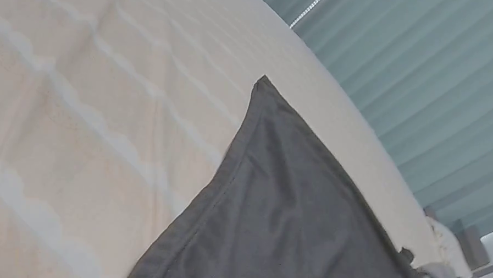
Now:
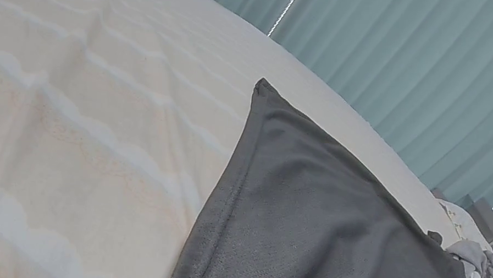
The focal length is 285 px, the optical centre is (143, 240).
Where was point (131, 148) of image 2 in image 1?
[118, 136]
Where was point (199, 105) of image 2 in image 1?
[192, 99]
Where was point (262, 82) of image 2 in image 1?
[263, 79]
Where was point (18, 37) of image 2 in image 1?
[34, 17]
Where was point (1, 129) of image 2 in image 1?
[10, 110]
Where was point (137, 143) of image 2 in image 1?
[124, 133]
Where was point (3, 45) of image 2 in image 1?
[19, 25]
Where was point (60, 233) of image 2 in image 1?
[48, 203]
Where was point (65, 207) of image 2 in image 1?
[54, 183]
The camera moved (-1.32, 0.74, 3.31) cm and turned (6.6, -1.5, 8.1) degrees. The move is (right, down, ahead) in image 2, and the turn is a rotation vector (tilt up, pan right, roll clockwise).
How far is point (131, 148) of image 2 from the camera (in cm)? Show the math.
Same point in image 1: (118, 136)
Lens distortion: small
Corrected for the turn = (118, 136) rotated by (-6.6, 1.5, -8.1) degrees = (115, 176)
Shift in y = 176 - 148 = 28 px
Pixels from centre = 176 - 240 = -64 px
Depth = (focal length × move down - pixels from centre × move ahead) / shift = (285 × 0.74 - (-64) × 3.31) / 28 = (210.9 - (-211.84)) / 28 = 422.74 / 28 = 15.1 cm
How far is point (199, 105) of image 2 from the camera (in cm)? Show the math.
Same point in image 1: (192, 99)
Lens distortion: too large to triangulate
Depth by eye ≈ 23.0 cm
